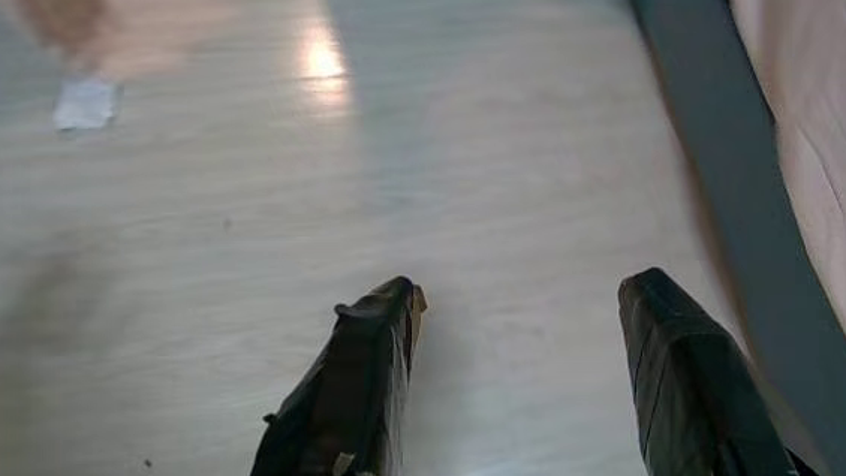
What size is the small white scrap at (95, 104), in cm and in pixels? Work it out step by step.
Real size ≈ 8.1 cm
Opposite edges: (57, 104), (116, 104)
Apparent size = 116 - 57 = 59 px
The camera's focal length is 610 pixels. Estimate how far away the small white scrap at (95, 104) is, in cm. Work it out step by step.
Depth = focal length × real size / apparent size = 610 × 8.1 / 59 = 83.7 cm
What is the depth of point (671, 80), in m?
0.773
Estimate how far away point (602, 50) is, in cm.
89.5
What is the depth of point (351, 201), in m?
0.785
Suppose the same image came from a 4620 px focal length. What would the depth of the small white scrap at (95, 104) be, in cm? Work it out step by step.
Depth = focal length × real size / apparent size = 4620 × 8.1 / 59 = 634.3 cm
